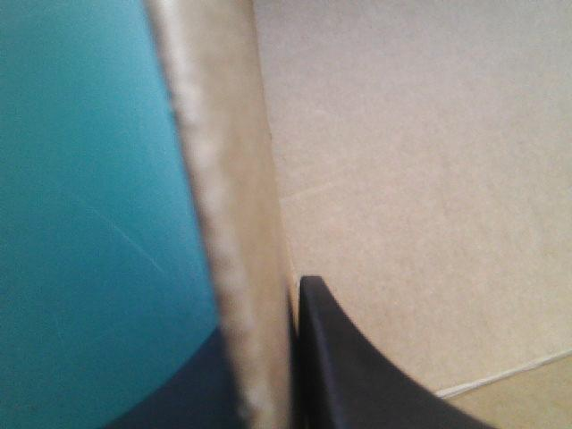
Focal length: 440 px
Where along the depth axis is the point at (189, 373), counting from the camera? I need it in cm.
7.4 cm
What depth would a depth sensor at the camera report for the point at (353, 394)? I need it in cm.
6.6 cm
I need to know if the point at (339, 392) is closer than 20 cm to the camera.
yes
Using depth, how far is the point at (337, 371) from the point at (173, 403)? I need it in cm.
2.6 cm
